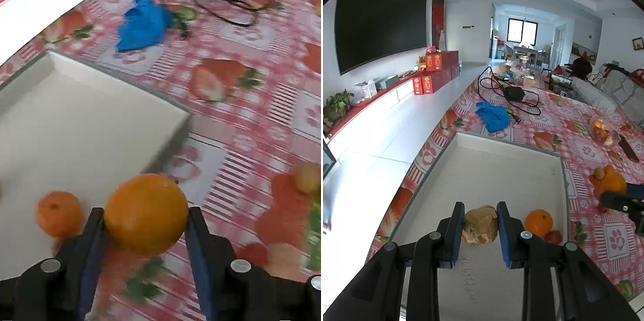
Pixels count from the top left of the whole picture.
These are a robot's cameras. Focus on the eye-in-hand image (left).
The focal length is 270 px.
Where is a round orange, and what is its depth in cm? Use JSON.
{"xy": [146, 215], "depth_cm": 10.0}
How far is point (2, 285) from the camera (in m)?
0.068
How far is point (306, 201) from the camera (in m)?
0.203
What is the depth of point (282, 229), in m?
0.193
